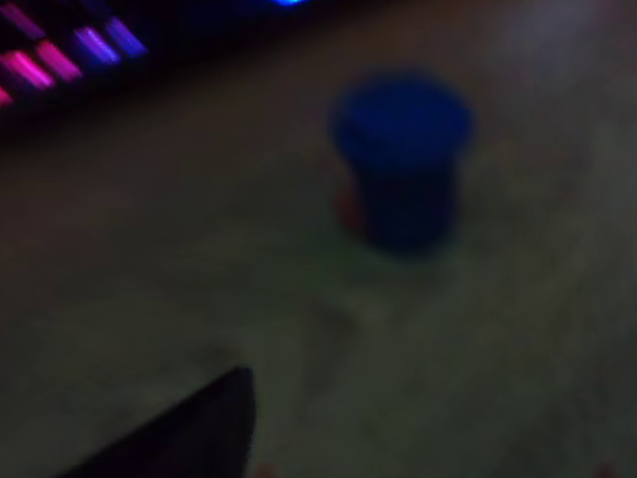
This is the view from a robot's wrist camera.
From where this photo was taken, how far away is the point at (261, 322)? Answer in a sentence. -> Relative to the camera, the point at (261, 322) sits at a depth of 0.218 meters.
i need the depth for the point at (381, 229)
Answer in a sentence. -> From the viewpoint of this photo, the point at (381, 229) is 0.227 meters away.
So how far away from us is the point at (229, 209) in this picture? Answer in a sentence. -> The z-distance from the camera to the point at (229, 209) is 0.256 meters.
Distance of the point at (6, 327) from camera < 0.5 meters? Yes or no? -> yes
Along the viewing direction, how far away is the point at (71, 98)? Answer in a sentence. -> The distance between the camera and the point at (71, 98) comes out to 0.291 meters.
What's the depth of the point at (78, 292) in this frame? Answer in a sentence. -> The point at (78, 292) appears at a camera distance of 0.236 meters.
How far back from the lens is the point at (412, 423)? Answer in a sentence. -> The distance from the camera to the point at (412, 423) is 0.187 meters.
